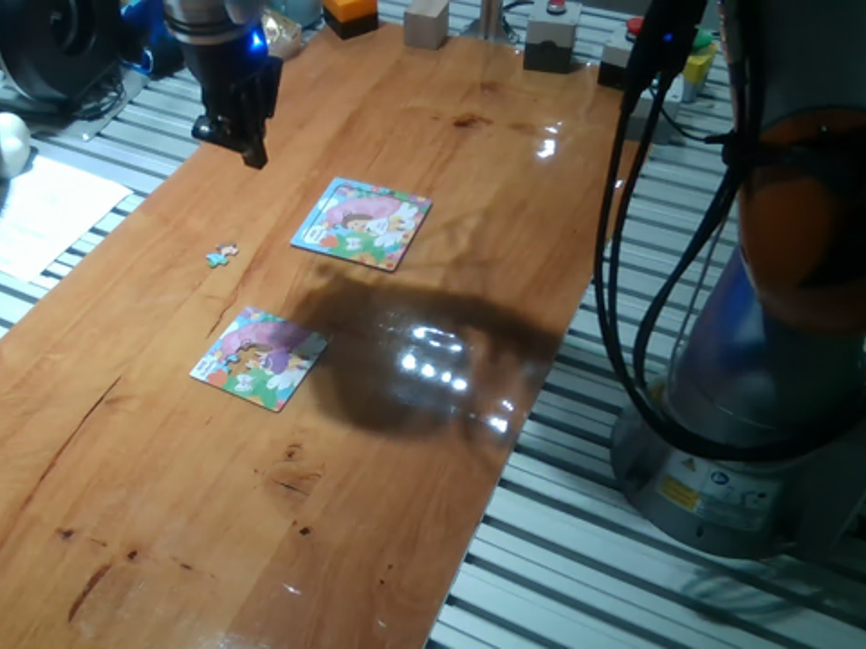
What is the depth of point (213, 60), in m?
0.71
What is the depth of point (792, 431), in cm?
65.2
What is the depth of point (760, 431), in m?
0.66
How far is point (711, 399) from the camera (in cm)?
67.7
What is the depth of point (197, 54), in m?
0.71
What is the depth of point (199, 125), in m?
0.76
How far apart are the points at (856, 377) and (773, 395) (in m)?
0.07
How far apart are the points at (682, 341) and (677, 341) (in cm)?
0.8
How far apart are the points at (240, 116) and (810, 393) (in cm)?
54.4
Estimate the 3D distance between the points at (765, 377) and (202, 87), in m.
0.53
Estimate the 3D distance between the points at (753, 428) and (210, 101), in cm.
54.0
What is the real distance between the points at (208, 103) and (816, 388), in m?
0.56
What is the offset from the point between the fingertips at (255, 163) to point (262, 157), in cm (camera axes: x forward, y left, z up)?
-0.5, -0.8, 0.5
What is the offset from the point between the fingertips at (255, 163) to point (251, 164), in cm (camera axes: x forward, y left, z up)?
-1.9, 0.1, -0.5
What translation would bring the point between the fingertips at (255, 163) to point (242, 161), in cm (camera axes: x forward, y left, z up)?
-1.9, 1.0, -0.2
